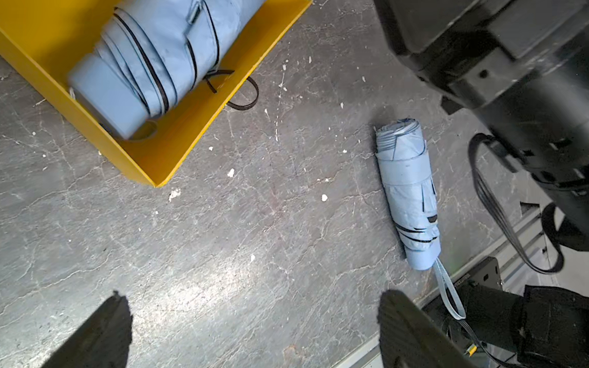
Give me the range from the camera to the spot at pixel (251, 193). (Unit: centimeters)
31.1 centimeters

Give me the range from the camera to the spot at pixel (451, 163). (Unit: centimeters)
53.0 centimeters

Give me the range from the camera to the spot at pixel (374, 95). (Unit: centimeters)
41.8 centimeters

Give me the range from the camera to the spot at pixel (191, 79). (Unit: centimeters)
22.4 centimeters

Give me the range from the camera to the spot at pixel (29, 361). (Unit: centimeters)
21.1 centimeters

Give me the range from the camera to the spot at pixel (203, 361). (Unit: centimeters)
28.7 centimeters

